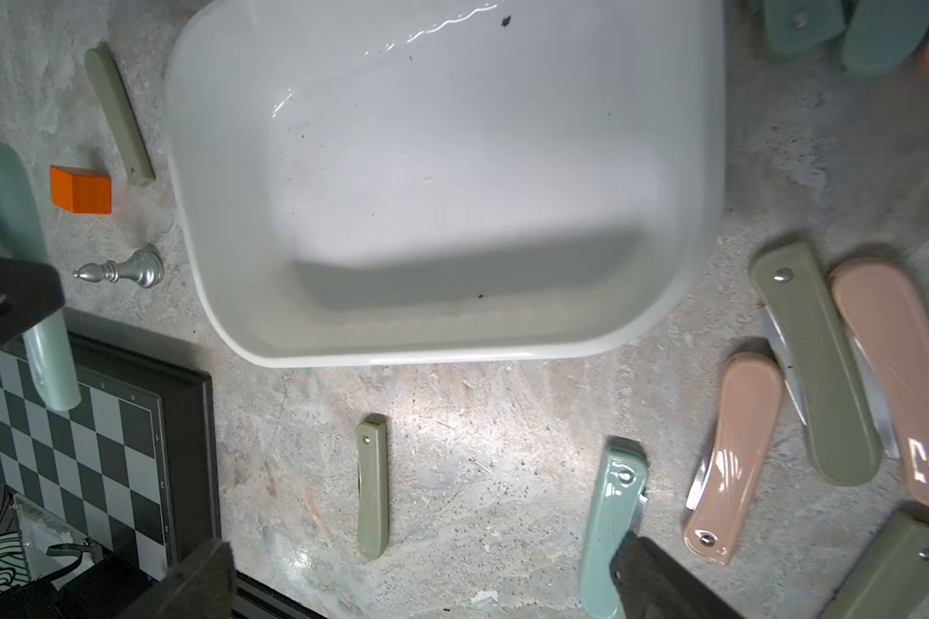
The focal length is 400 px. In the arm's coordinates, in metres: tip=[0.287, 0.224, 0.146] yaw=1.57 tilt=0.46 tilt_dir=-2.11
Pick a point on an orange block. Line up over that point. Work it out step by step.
Orange block: at (82, 189)
Where the gripper would land: (520, 372)
Error right in the picture ≈ -0.338 m
Error up in the picture ≈ 0.098 m
Picture right, in the arm's axes = (cos(yaw), sin(yaw)) = (cos(1.57), sin(1.57)) = (0.001, 1.000)
Picture up, in the arm's axes = (-sin(yaw), cos(yaw)) = (-1.000, 0.001)
Move = error right × picture right + error up × picture up = -0.338 × (0.001, 1.000) + 0.098 × (-1.000, 0.001) = (-0.098, -0.338) m
Goal = tip + move = (0.287, 0.224) + (-0.098, -0.338) = (0.189, -0.114) m
Length of the move = √((-0.098)² + (-0.338)²) = 0.352 m
Lined up before the move (within 0.02 m)? 0.352 ≥ 0.02, so no
